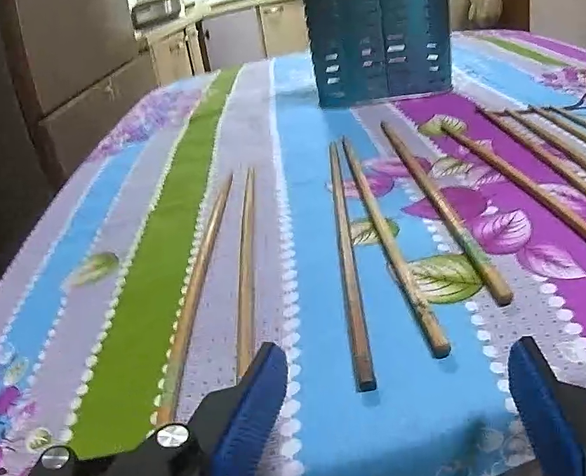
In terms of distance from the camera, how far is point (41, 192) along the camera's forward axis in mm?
767

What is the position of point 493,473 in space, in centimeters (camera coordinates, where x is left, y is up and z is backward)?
(-7.0, -8.9, -13.1)

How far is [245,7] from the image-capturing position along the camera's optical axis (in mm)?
2690

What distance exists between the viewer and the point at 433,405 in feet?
0.453

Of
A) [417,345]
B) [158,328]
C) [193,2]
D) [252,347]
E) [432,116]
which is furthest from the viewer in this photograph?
[193,2]

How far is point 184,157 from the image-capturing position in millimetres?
402

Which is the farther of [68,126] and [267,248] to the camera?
[68,126]

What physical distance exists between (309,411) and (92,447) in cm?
9.8

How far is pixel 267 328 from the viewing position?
19.2cm

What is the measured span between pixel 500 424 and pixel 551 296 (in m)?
0.068

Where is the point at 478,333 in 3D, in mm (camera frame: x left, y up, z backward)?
(-74, -39, -159)

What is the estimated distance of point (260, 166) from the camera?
343 mm

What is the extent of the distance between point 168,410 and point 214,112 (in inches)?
16.12

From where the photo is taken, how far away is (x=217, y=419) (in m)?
0.090

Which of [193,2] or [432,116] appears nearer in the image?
[432,116]

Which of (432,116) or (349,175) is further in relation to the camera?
(432,116)

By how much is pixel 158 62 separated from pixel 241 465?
176.4 cm

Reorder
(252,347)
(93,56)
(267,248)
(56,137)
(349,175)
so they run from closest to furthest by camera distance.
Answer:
(252,347) → (267,248) → (349,175) → (56,137) → (93,56)

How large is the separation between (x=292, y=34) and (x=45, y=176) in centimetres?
244.5

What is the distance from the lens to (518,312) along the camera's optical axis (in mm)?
161

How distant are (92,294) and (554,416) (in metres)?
0.252

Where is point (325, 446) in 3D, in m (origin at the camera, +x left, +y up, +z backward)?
(-0.008, -0.071, -0.136)

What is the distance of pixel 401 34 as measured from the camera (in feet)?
1.260
